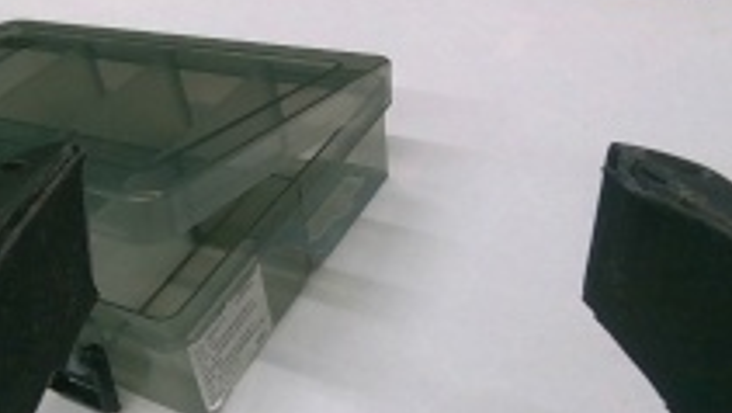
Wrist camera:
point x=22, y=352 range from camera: 7.8 cm
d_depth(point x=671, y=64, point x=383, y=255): 8.7 cm
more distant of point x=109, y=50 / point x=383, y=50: Point x=383, y=50
